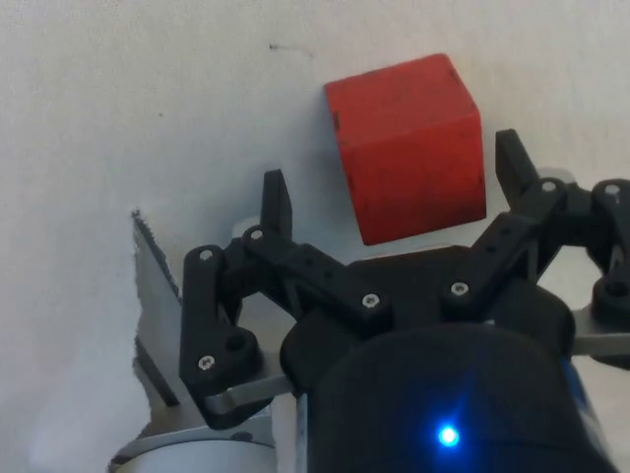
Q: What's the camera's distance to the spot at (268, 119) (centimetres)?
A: 25
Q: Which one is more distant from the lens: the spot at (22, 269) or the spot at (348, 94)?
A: spot at (22, 269)
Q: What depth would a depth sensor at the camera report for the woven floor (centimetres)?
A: not visible
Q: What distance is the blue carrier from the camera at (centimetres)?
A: no blue carrier visible
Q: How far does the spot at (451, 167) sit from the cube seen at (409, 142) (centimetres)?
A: 2
